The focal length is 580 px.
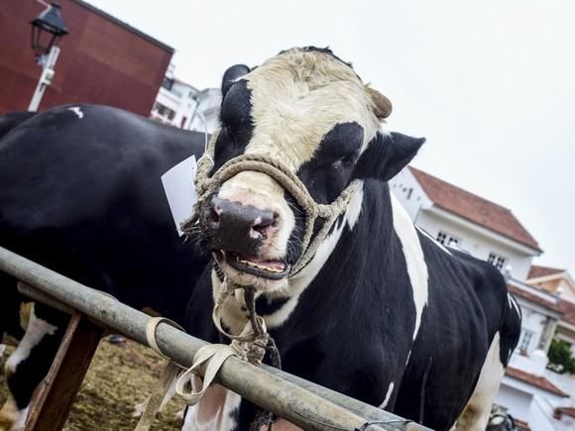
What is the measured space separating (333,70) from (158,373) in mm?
5144

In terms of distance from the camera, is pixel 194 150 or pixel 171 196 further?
pixel 194 150

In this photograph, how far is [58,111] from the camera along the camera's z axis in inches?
152

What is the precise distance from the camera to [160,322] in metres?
1.47

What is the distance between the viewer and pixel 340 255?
2445mm

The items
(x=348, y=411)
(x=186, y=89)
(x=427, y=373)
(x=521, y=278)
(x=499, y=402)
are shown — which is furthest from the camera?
(x=186, y=89)

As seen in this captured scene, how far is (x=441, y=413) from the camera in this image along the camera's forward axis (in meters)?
3.70

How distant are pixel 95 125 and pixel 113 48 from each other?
1428cm

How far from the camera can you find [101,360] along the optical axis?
575 centimetres

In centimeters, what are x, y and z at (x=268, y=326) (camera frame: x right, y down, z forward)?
(-8, 44, 228)

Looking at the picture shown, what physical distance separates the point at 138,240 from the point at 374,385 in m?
1.79

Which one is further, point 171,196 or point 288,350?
point 171,196

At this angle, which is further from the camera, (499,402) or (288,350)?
(499,402)

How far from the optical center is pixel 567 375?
32.3 metres

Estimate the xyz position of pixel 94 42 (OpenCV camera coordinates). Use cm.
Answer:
(-559, -503, 1663)

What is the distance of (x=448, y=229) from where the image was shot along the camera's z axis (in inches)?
1249

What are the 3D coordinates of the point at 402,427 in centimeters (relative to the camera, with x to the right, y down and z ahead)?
(22, 40, 110)

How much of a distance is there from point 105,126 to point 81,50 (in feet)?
45.9

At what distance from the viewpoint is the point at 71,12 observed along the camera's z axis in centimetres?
1609

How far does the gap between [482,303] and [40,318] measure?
337cm

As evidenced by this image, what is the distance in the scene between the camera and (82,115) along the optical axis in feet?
12.8

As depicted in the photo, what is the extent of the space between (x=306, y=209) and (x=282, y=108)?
0.42m

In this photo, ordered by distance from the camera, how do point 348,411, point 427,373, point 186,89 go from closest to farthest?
1. point 348,411
2. point 427,373
3. point 186,89
